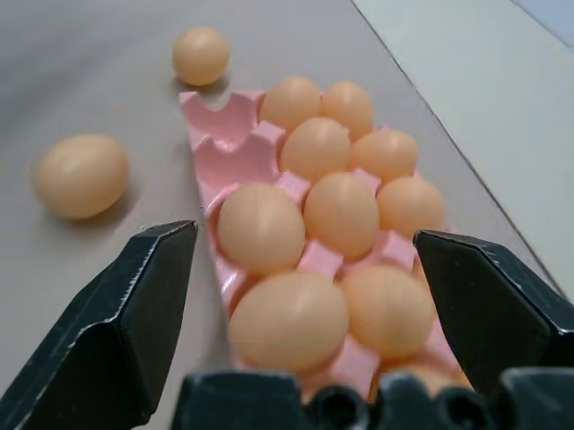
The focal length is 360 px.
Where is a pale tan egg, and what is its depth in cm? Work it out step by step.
Position in the image: (82, 175)
Opposite edges: (47, 208), (117, 144)
Size in pixels = √((117 − 47)² + (208 − 144)²) = 95 px
Physical size ≈ 4.6 cm
Depth = focal length × physical size ÷ size in pixels = 360 × 4.6 ÷ 95 = 17.4 cm
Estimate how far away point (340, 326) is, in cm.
14.1
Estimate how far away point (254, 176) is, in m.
0.211
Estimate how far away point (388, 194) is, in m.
0.195
